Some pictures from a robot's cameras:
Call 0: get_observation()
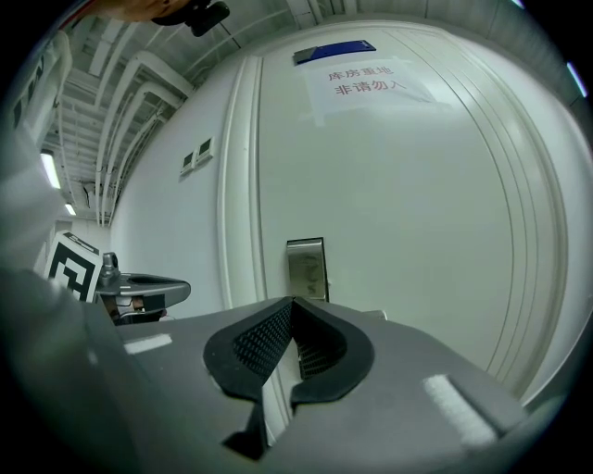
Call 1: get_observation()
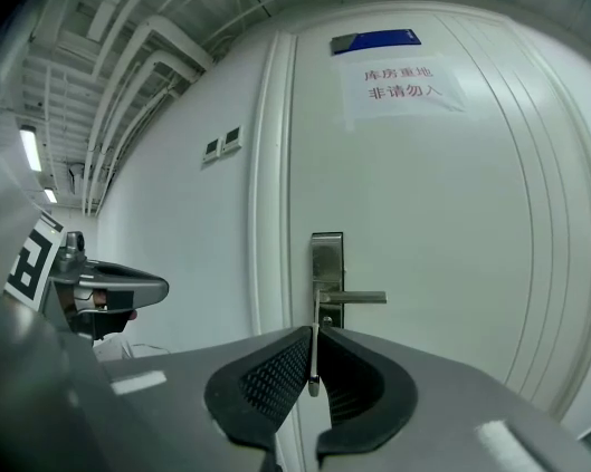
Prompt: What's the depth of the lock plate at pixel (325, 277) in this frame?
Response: 33.9 cm

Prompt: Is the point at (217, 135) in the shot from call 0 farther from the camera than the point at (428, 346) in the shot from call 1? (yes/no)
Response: Yes

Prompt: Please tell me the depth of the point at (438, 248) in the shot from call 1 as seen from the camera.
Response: 24.7 cm

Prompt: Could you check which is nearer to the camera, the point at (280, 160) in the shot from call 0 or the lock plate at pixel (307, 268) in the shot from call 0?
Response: The lock plate at pixel (307, 268) in the shot from call 0

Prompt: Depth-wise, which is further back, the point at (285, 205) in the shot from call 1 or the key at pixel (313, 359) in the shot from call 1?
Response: The point at (285, 205) in the shot from call 1

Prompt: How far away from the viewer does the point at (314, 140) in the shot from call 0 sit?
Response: 25.2 cm

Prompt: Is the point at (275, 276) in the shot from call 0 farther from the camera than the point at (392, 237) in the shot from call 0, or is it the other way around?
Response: The point at (275, 276) in the shot from call 0

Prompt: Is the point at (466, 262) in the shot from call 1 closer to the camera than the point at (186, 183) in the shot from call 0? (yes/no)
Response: Yes

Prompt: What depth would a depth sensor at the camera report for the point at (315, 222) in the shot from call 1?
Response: 36.6 cm

